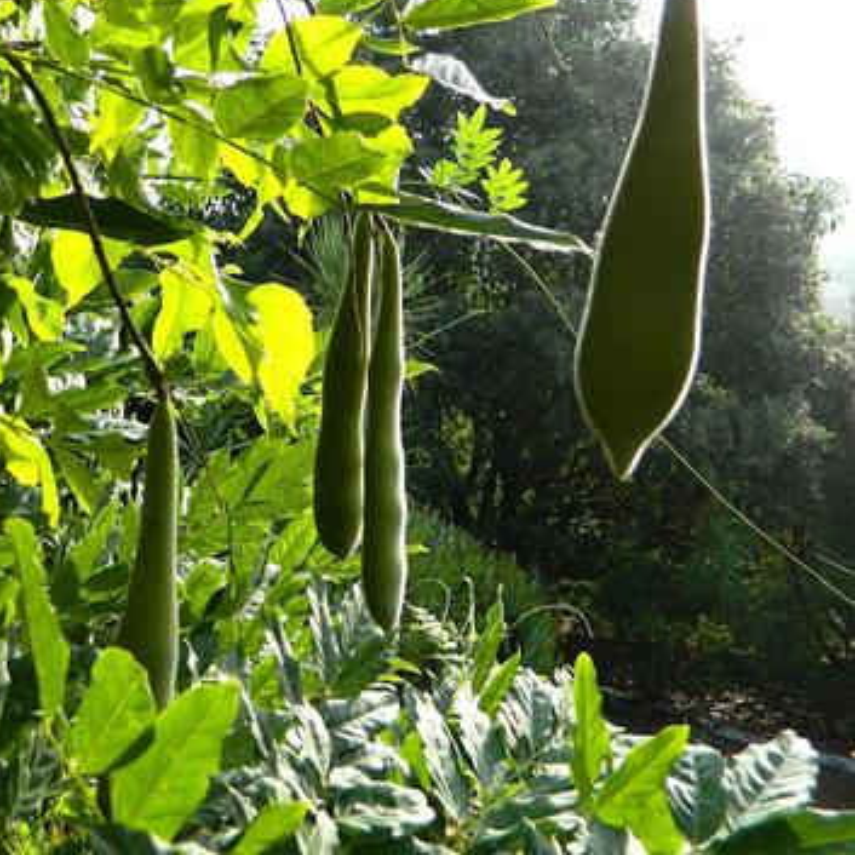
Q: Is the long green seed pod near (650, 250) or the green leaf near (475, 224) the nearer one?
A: the long green seed pod
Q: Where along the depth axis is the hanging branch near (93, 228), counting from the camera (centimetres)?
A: 64.3 cm
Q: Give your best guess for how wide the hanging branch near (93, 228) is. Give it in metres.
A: 0.003 m
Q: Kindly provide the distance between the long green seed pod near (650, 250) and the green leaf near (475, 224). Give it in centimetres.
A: 12.0 cm
